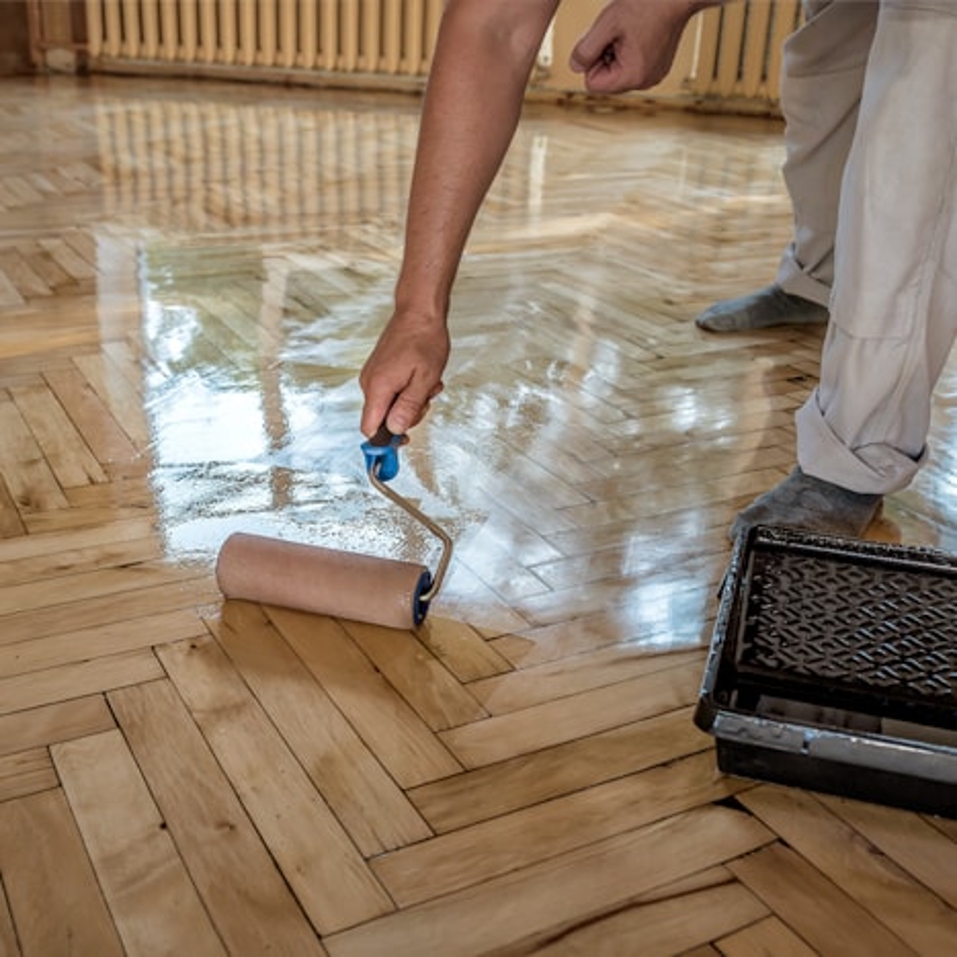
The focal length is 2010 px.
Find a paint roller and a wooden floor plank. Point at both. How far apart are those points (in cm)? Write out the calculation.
Paint roller: pixel (339, 568), depth ~ 228.4 cm
Wooden floor plank: pixel (550, 830), depth ~ 198.4 cm
Gap across the image ~ 33.5 cm
Depth gap = 228.4 - 198.4 = 30.0 cm
Total distance = sqrt(gap across the image**2 + depth gap**2) = sqrt(33.5**2 + 30.0**2) = 45.0 cm
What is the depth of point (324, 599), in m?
2.281
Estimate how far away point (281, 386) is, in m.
3.099
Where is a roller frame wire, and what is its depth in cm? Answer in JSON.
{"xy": [423, 521], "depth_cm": 230.3}
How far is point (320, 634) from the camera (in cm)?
227.9
